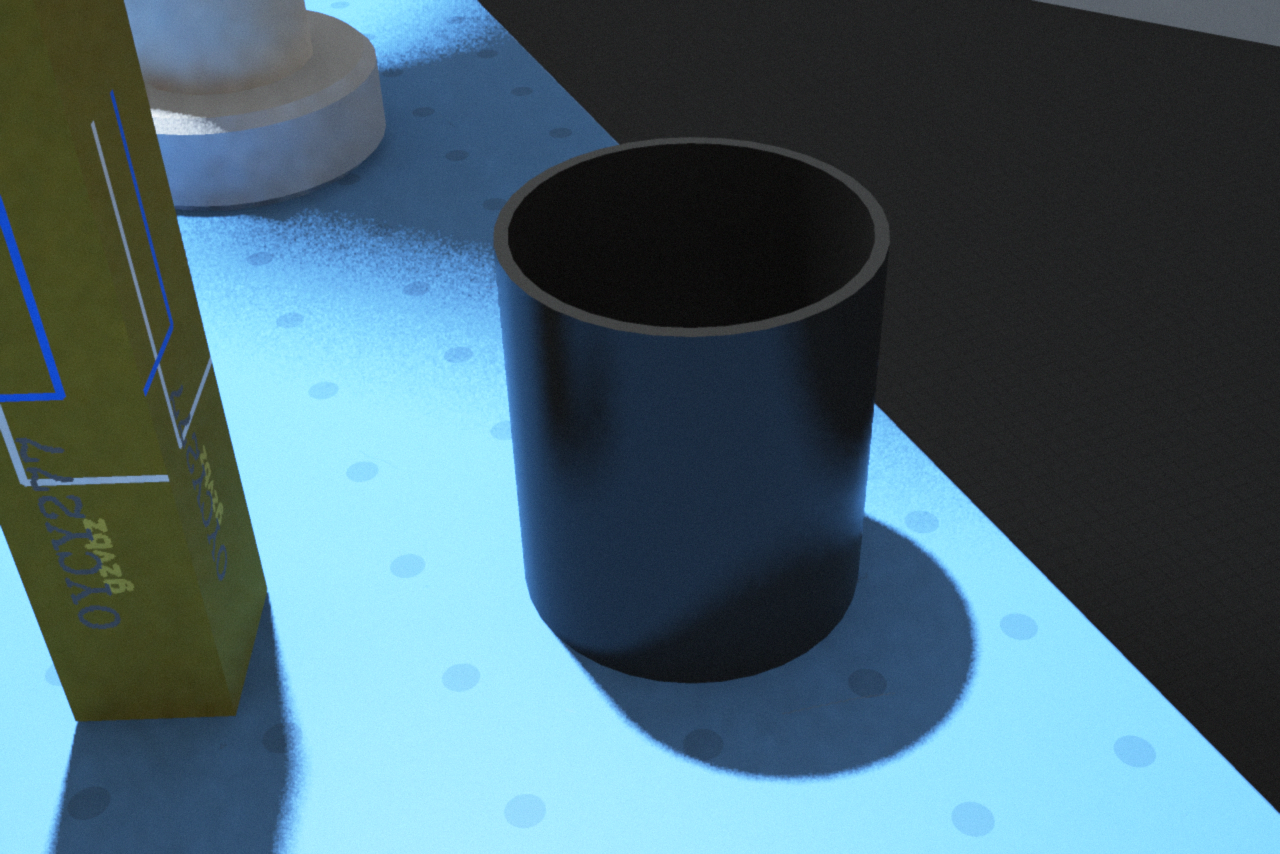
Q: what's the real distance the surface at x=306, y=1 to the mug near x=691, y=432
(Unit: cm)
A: about 45.4 cm
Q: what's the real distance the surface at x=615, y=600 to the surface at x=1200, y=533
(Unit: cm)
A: about 137.7 cm
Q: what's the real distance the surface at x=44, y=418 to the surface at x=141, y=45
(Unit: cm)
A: about 26.9 cm
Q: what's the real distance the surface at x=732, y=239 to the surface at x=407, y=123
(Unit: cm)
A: about 25.0 cm
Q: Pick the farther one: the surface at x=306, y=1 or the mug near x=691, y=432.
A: the surface at x=306, y=1
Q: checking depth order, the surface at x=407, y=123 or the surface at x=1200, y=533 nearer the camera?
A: the surface at x=407, y=123
